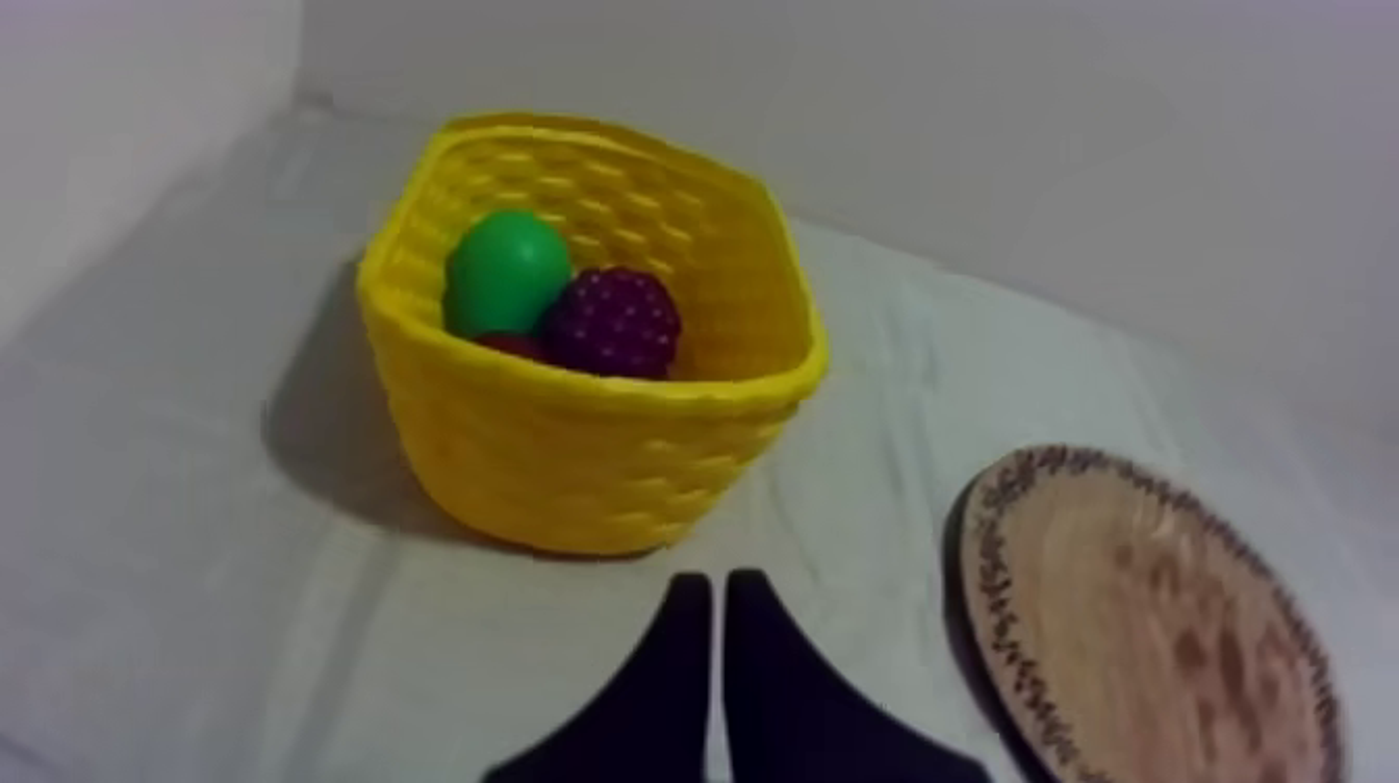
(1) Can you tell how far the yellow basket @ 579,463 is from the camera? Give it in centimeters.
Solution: 27.6 centimeters
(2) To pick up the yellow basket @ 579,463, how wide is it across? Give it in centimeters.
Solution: 16.9 centimeters
